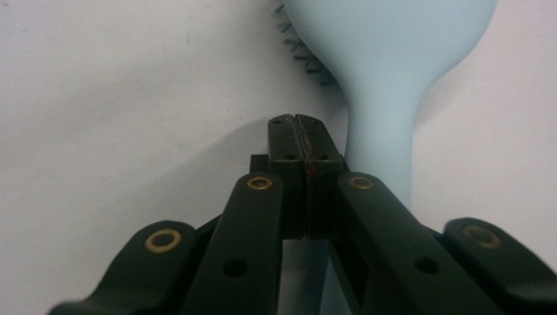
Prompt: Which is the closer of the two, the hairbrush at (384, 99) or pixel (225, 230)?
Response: pixel (225, 230)

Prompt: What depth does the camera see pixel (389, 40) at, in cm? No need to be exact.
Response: approximately 8cm

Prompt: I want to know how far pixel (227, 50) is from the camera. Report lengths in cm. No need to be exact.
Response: approximately 11cm

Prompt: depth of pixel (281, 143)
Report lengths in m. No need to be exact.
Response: approximately 0.09m

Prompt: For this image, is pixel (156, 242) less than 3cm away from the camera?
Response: no

